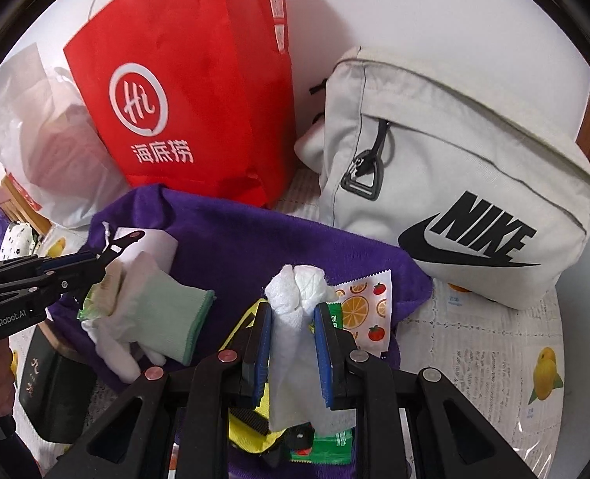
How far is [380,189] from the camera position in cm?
17.6

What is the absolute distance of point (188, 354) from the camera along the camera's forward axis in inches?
6.44

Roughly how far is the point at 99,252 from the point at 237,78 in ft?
0.794

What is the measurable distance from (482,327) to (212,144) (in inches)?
12.14

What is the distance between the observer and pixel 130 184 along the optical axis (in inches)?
11.23

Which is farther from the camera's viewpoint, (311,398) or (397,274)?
(397,274)

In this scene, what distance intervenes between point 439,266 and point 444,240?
30mm

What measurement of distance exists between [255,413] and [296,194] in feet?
0.776

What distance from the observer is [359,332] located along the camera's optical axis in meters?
0.157

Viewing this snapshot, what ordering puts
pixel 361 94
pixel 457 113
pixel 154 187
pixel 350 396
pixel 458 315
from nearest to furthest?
pixel 350 396 < pixel 457 113 < pixel 361 94 < pixel 458 315 < pixel 154 187

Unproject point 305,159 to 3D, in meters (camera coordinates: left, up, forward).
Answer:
(-0.010, 0.080, 0.231)

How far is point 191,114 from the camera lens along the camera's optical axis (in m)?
0.170

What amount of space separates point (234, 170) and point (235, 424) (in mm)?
206

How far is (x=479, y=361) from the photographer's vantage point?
0.151 meters

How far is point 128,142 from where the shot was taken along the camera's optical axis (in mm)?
212

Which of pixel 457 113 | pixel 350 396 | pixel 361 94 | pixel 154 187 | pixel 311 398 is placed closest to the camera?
pixel 350 396

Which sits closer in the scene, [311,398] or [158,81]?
[311,398]

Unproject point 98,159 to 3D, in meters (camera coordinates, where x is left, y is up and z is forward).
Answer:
(0.284, 0.120, 0.247)

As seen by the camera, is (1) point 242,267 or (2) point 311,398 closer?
(2) point 311,398

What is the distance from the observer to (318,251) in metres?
0.215

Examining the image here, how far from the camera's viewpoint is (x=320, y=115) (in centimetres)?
23.1

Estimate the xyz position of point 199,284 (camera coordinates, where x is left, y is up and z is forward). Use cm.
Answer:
(9.2, -4.3, 21.6)
